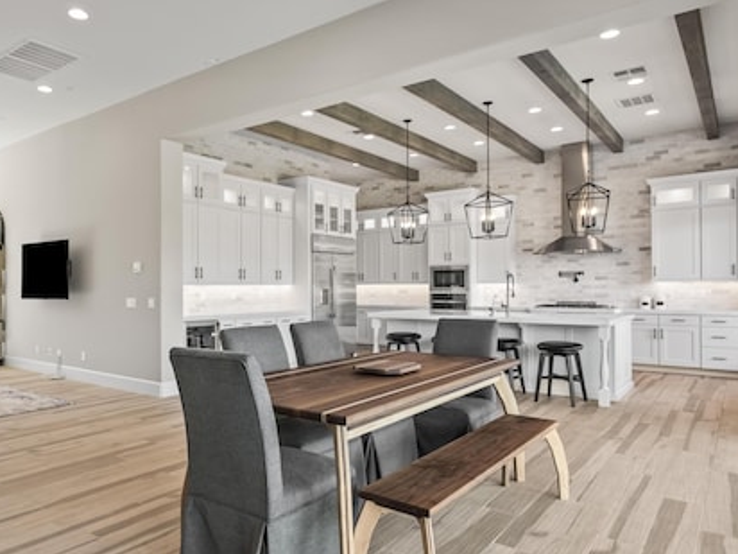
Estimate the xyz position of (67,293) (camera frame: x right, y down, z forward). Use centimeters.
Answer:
(-385, 21, 691)

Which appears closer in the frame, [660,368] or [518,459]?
[518,459]

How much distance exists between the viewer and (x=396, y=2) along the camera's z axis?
430 cm

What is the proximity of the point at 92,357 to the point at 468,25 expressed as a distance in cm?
572

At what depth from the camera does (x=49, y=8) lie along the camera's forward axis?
13.9 ft

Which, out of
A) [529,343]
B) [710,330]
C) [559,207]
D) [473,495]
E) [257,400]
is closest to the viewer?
[257,400]

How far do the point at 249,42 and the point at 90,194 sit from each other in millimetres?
3305

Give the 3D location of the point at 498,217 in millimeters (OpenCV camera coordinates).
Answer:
(2062, -942, 9349)

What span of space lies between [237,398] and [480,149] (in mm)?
7765

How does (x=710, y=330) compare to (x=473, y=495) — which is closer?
(x=473, y=495)

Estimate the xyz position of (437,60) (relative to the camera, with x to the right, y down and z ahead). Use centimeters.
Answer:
(48, -153, 411)

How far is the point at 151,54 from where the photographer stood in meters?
5.14

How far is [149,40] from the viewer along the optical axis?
4.84 metres

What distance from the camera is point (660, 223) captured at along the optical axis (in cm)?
818

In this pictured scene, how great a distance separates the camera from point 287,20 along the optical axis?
4526mm

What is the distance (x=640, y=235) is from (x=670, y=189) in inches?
30.1

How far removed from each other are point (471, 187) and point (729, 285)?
13.0 feet

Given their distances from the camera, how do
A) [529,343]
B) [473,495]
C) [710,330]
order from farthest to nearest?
1. [710,330]
2. [529,343]
3. [473,495]

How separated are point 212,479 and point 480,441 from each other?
53.8 inches

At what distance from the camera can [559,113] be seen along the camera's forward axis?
7.19 metres

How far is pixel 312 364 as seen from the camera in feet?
11.9

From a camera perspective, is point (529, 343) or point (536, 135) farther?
point (536, 135)

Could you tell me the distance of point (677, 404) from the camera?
595 centimetres
